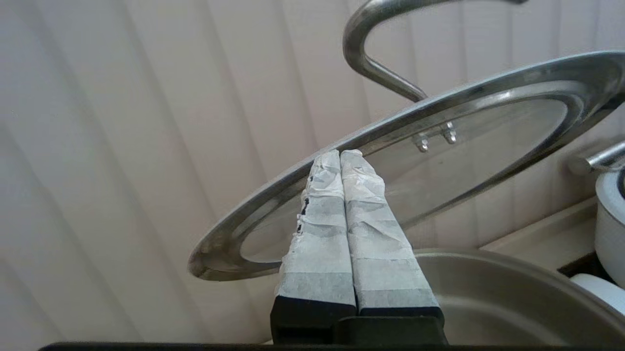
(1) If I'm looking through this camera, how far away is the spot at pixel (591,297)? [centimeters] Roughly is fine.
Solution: 28 cm
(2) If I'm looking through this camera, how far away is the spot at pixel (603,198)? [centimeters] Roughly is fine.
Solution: 41 cm
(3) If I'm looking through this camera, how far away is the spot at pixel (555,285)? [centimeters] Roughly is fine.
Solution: 31 cm
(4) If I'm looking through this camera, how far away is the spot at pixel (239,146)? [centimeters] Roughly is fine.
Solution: 38 cm
